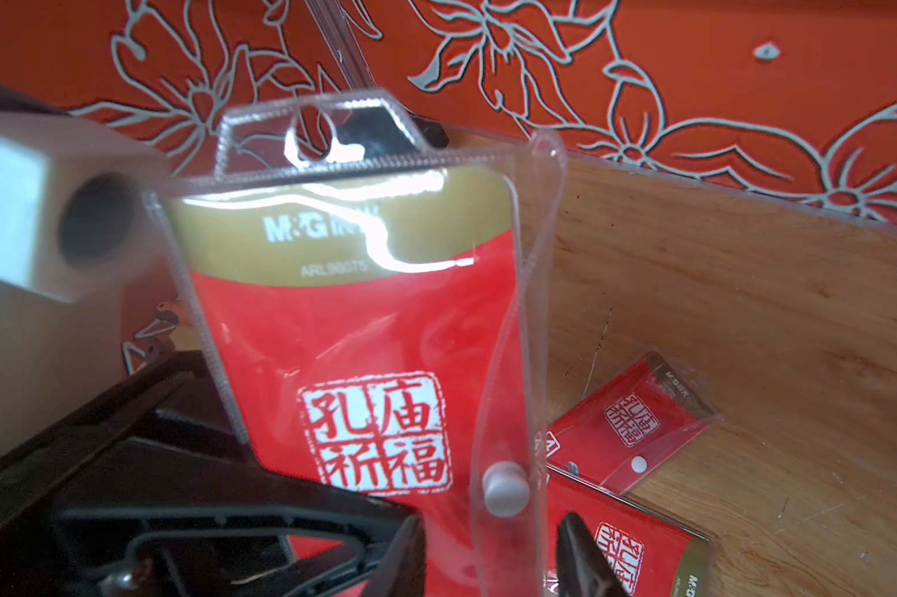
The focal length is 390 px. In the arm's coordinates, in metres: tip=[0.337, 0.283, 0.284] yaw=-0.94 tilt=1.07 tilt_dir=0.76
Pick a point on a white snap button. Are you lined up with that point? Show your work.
White snap button: at (506, 486)
Going straight down, the gripper lands at: (510, 544)
Gap right in the image: about 0.002 m
Gap up in the image: about 0.012 m
Image right, in the arm's axes = (cos(yaw), sin(yaw)) = (cos(-0.94), sin(-0.94)) = (0.590, -0.808)
Image up, in the arm's axes = (-sin(yaw), cos(yaw)) = (0.808, 0.590)
Move = gap right * image right + gap up * image up = 0.002 * (0.590, -0.808) + 0.012 * (0.808, 0.590) = (0.011, 0.005) m
Target = tip + move = (0.337, 0.283) + (0.011, 0.005) = (0.348, 0.288) m
Length of the move = sqrt(0.011^2 + 0.005^2) = 0.012 m
Lined up (within 0.02 m)? 0.012 < 0.02, so yes
